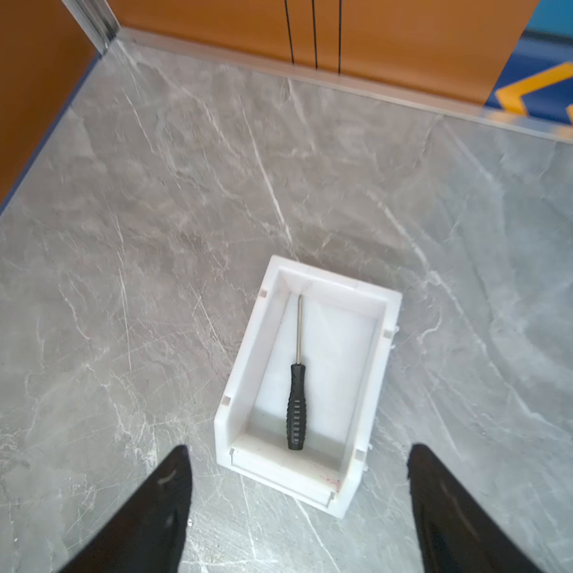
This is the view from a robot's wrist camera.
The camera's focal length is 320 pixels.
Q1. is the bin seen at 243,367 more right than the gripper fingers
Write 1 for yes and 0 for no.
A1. 0

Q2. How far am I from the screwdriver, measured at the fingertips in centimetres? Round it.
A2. 23 centimeters

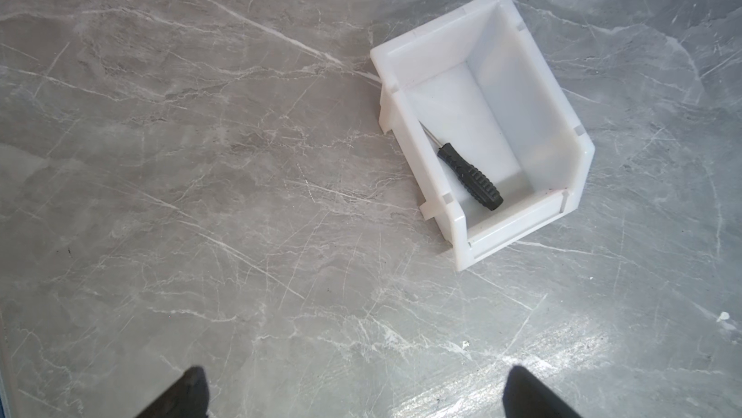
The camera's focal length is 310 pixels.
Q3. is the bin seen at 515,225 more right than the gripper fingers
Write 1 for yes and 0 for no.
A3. 1

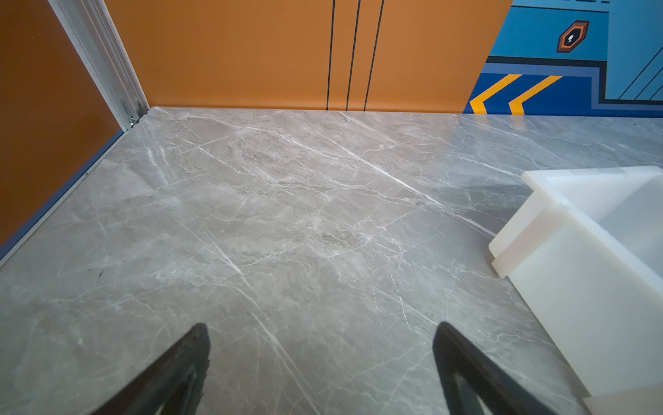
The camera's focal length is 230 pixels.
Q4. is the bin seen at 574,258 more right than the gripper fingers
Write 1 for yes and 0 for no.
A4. 1

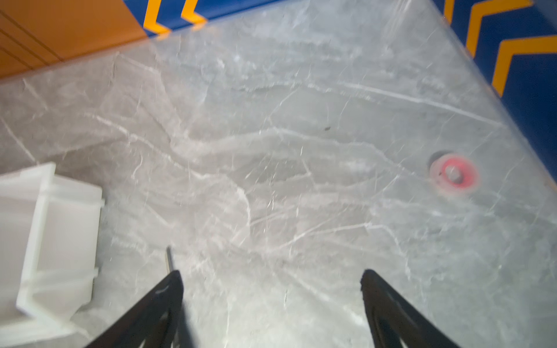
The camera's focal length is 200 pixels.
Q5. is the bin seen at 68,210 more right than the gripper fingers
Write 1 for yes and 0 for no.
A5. 0

